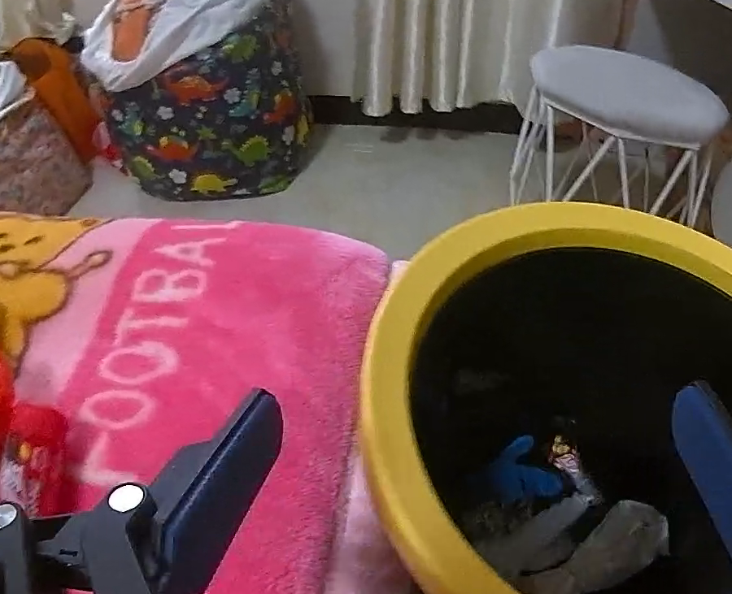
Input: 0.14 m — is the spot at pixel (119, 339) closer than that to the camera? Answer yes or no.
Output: no
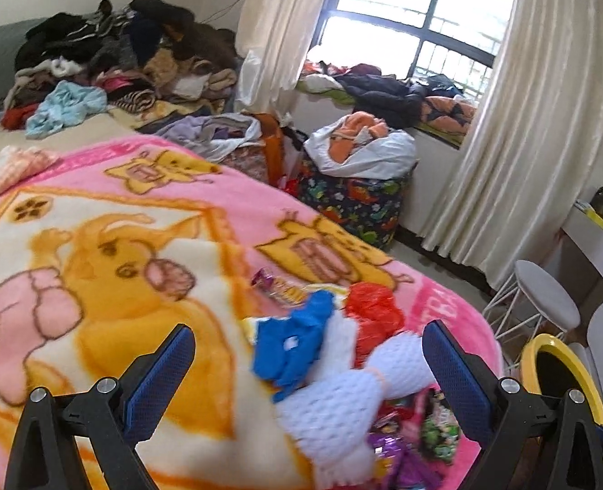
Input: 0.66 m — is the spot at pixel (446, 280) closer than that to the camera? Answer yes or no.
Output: no
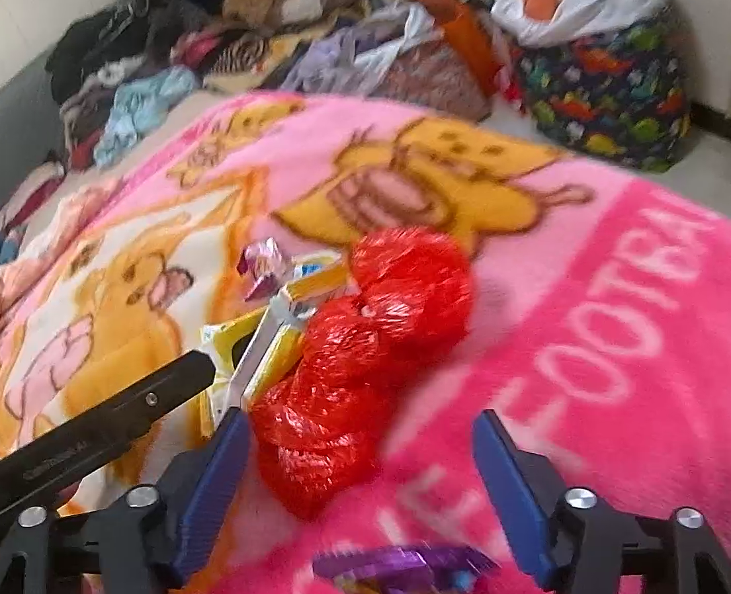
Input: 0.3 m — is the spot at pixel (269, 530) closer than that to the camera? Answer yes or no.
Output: yes
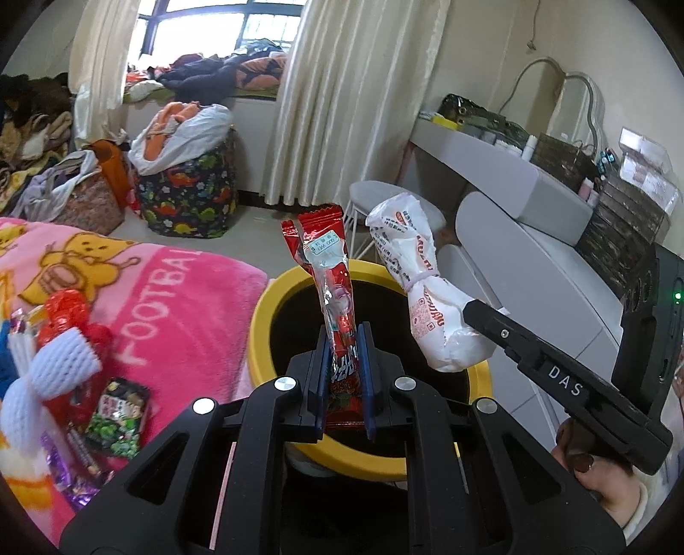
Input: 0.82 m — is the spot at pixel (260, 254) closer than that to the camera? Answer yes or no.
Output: no
